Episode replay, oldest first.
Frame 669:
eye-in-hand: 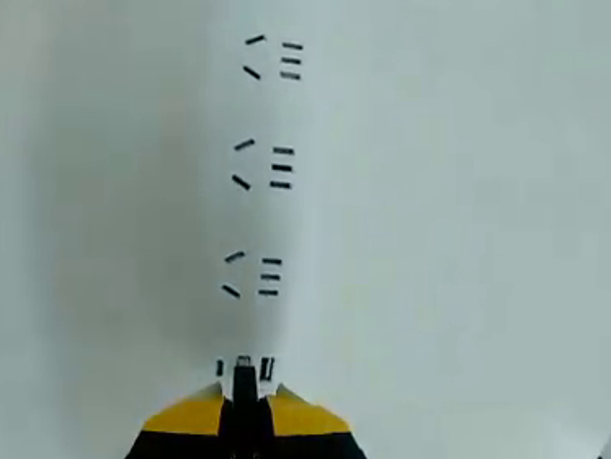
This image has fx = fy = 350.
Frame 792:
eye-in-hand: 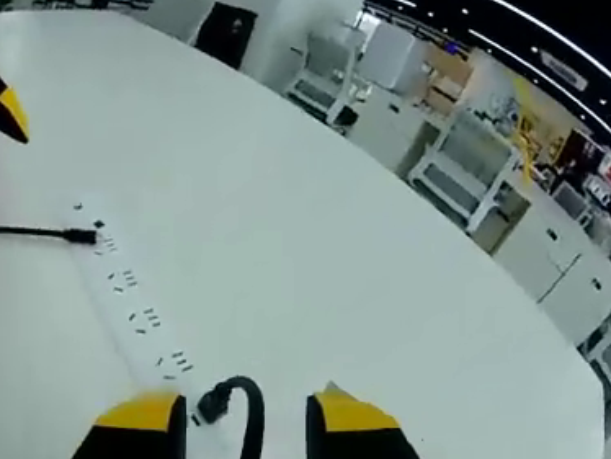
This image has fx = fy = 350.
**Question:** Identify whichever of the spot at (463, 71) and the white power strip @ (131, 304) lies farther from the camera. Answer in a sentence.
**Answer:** When the spot at (463, 71) and the white power strip @ (131, 304) are compared by camera distance, the farther is the spot at (463, 71).

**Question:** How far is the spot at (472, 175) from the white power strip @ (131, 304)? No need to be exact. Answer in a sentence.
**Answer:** The direct distance between the spot at (472, 175) and the white power strip @ (131, 304) works out to 1831 mm.

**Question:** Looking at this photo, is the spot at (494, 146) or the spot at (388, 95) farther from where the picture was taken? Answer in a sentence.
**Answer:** Of the pair the spot at (494, 146) and the spot at (388, 95), the one farther out is the spot at (388, 95).

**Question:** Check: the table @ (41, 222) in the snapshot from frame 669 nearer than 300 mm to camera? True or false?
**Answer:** True

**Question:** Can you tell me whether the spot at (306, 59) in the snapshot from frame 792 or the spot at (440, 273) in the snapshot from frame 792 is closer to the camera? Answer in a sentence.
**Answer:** Looking at the spot at (306, 59) in the snapshot from frame 792 and the spot at (440, 273) in the snapshot from frame 792, the camera sits closer to the spot at (440, 273) in the snapshot from frame 792.

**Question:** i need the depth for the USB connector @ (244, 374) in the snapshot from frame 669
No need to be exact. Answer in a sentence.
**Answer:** From where the picture was taken, the USB connector @ (244, 374) in the snapshot from frame 669 is about 121 mm away.

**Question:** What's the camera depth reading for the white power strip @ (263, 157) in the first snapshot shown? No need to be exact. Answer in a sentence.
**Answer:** The distance from the camera to the white power strip @ (263, 157) in the first snapshot shown is 123 mm.

